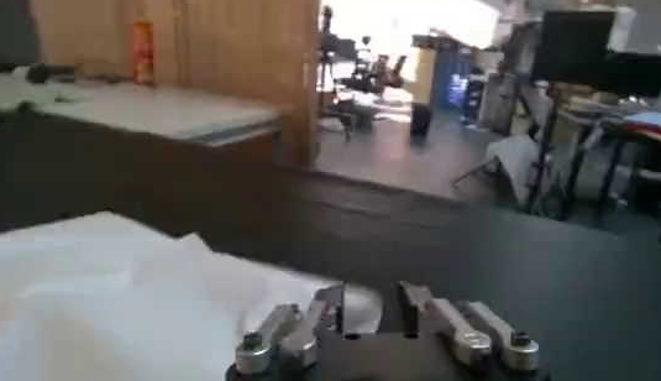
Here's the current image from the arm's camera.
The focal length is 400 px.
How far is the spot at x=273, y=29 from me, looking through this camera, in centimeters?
136.8 cm
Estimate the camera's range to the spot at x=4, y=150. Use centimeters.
62.7 cm
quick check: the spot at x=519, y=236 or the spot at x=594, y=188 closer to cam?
the spot at x=519, y=236
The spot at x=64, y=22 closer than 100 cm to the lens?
nope
